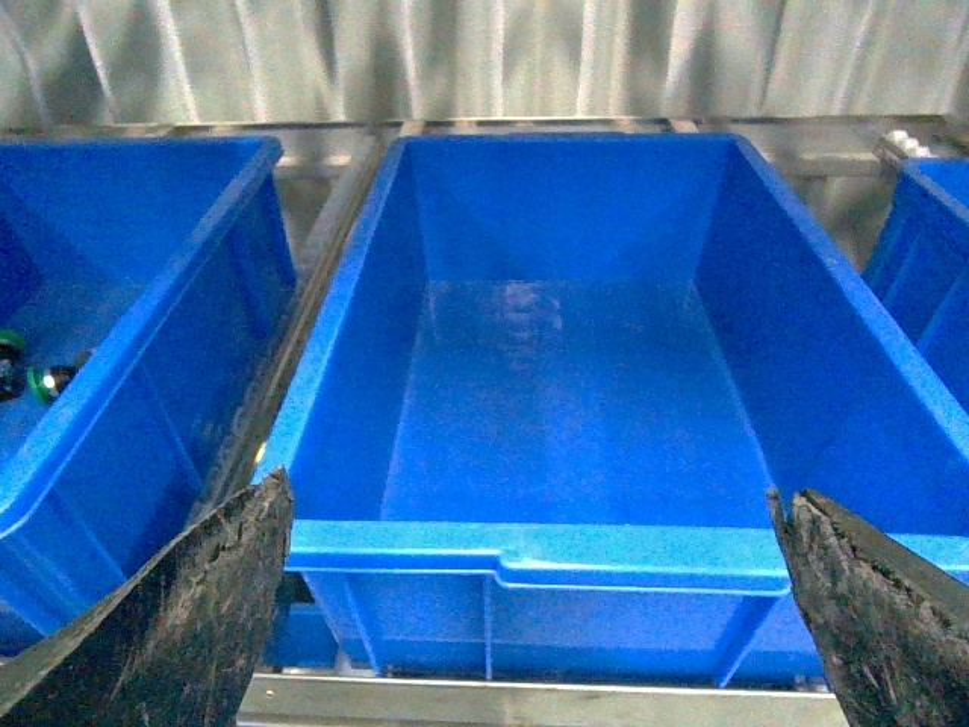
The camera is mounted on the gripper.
<question>Find the gripper-frame vertical offset from the pointing axis to the empty box at (530, 547). No need to be exact.</question>
<answer>Down by 120 mm.</answer>
<question>What is the remaining forward travel for the fingers to reach the empty box at (530, 547)? No need to be exact.</question>
<answer>106 mm.</answer>
